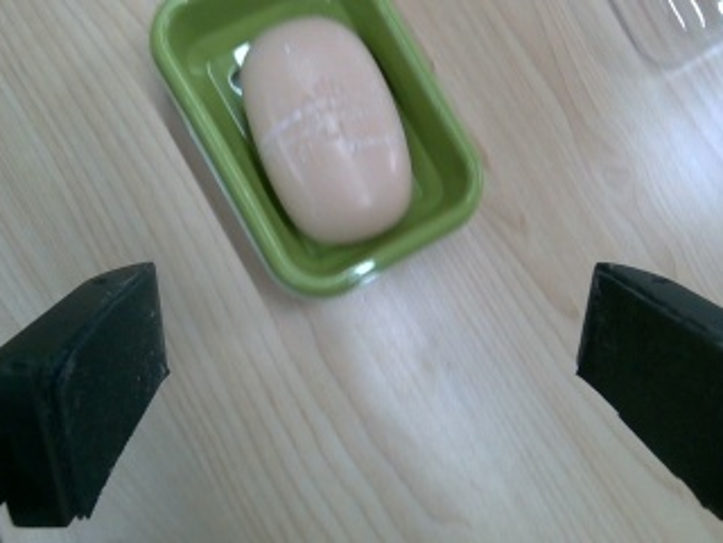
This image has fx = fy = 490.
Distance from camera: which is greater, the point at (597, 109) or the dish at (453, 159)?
That's the point at (597, 109).
